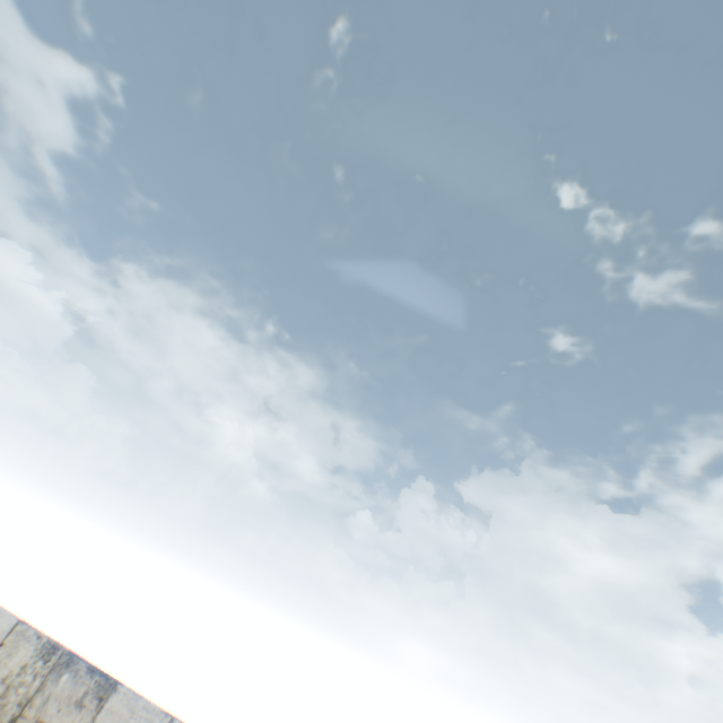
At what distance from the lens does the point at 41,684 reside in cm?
623

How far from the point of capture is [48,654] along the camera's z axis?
650 cm

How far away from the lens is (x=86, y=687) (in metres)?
6.16

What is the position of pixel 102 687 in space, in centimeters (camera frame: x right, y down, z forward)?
(-441, 554, 615)

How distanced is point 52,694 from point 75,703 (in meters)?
0.47

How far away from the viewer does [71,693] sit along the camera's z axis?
6125 millimetres

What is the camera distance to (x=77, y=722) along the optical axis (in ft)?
19.3

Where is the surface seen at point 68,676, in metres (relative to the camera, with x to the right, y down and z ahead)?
(-5.09, 5.46, 6.28)

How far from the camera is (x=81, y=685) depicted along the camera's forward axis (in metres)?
6.18

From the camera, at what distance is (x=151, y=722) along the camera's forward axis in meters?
5.82

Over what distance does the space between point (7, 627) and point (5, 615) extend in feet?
0.86

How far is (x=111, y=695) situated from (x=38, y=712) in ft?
3.84

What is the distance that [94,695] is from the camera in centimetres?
609

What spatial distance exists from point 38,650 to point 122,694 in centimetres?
192

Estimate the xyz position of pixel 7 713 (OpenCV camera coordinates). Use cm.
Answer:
(-589, 585, 601)

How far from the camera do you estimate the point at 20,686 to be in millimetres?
6230
